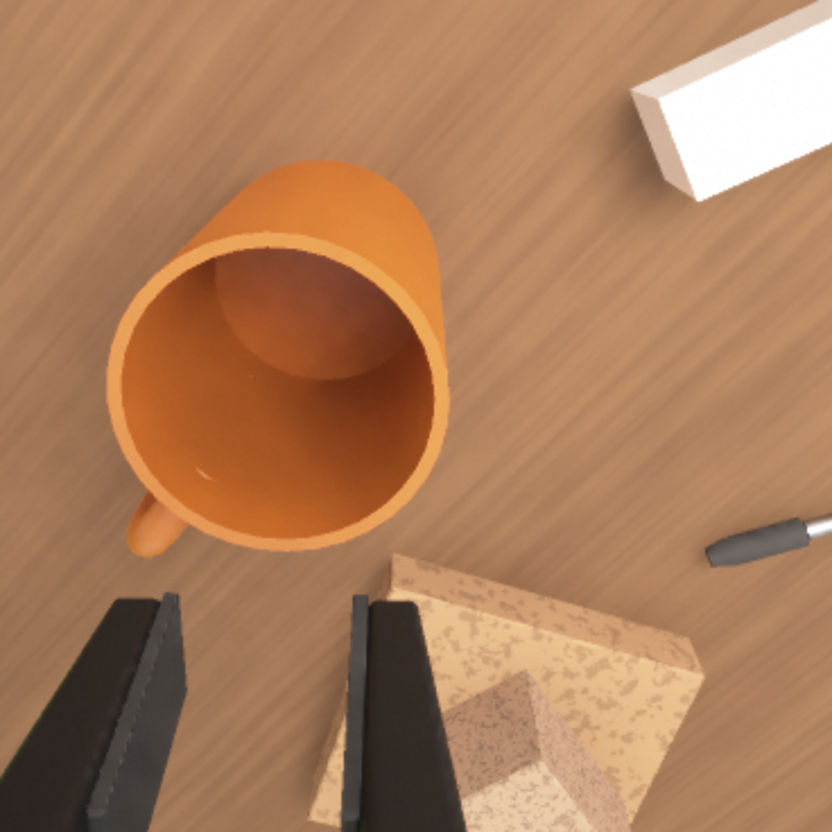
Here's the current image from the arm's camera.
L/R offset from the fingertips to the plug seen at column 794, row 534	5.8 inches right
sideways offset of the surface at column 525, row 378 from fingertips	2.3 inches right
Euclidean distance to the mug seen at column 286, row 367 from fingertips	7.1 inches
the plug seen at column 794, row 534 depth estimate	12.0 inches
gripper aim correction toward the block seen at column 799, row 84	4.7 inches right and 2.1 inches up
